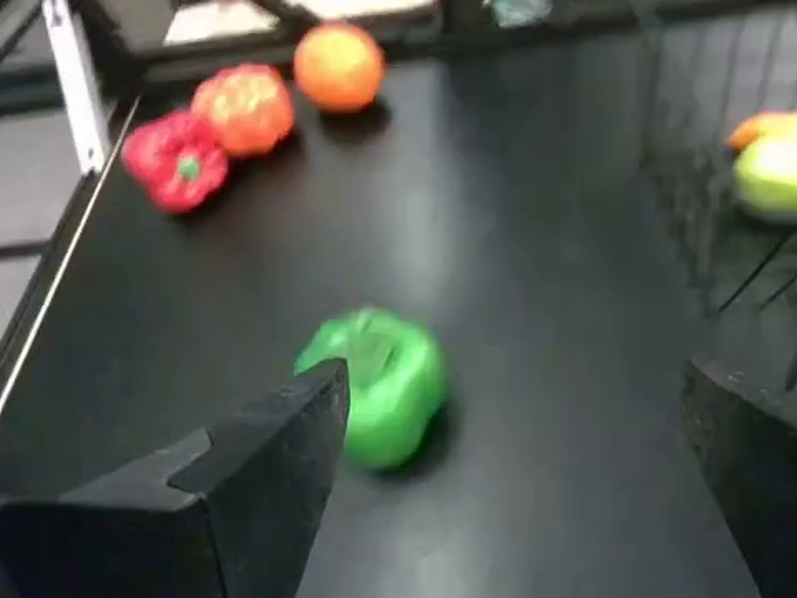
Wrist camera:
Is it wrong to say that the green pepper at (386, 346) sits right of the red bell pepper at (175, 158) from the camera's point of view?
no

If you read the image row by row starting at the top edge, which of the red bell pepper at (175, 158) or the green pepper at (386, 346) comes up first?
the red bell pepper

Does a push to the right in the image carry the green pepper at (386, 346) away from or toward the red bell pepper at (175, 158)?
away from

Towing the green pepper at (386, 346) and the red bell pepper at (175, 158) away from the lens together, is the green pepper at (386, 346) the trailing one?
yes

